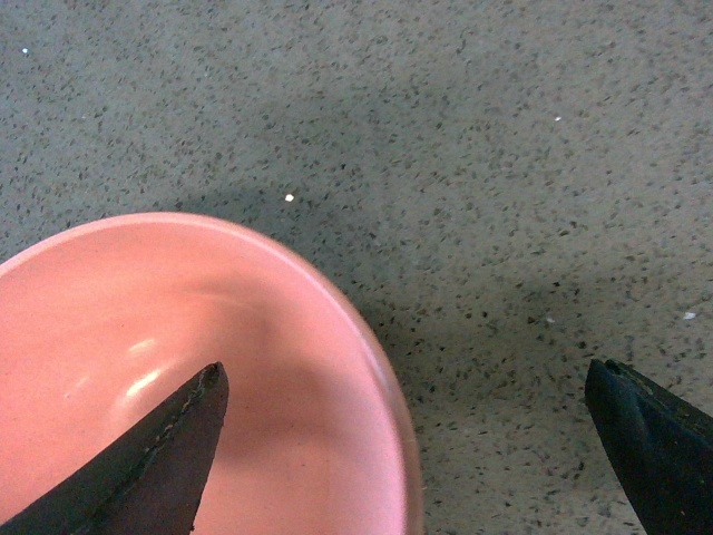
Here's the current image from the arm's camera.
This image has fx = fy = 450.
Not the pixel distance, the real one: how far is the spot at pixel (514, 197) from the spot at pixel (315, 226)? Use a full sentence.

The distance from the spot at pixel (514, 197) to the spot at pixel (315, 226) is 2.8 inches.

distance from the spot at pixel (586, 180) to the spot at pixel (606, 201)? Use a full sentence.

The vector from the spot at pixel (586, 180) to the spot at pixel (606, 201) has a length of 0.4 inches.

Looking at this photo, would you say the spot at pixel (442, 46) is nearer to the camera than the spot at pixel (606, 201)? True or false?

false

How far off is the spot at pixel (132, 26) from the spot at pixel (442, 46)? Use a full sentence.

The distance from the spot at pixel (442, 46) to the spot at pixel (132, 26) is 5.8 inches.

